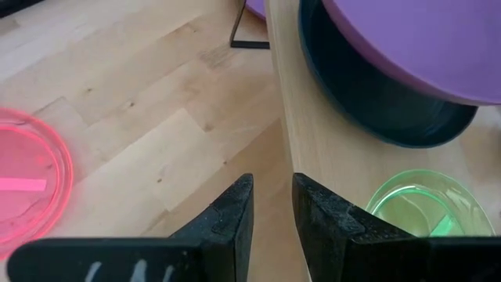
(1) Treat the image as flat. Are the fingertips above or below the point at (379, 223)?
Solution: In the image, the fingertips are above the point at (379, 223).
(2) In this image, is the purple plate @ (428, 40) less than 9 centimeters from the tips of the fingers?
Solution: no
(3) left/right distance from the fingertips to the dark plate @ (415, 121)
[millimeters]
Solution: 137 millimeters to the right to line up with the dark plate @ (415, 121).
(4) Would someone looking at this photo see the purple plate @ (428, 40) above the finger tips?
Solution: Yes.
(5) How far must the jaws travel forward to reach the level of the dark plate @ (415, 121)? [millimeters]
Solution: 125 millimeters forward.
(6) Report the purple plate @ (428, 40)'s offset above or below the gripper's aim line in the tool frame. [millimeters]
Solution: For the arm to point straight at the purple plate @ (428, 40), its up/down shift in the gripper's own frame is 64 millimeters up.
